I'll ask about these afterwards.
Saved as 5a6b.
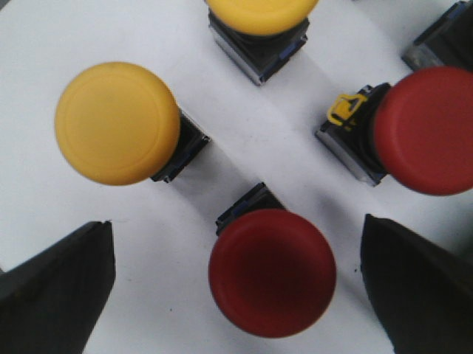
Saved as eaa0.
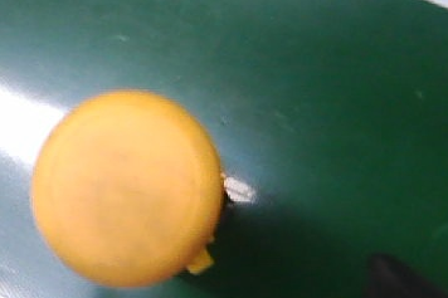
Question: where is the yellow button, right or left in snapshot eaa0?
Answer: left

